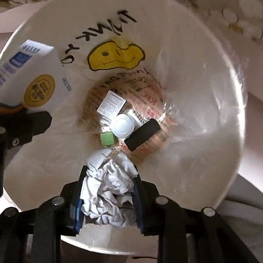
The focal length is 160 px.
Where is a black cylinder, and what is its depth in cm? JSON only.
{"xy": [143, 135], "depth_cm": 34.7}
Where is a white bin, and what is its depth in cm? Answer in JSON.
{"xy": [202, 71], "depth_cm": 11.2}
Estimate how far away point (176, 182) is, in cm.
16.5
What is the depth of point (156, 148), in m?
0.337
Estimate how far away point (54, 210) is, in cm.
6.8
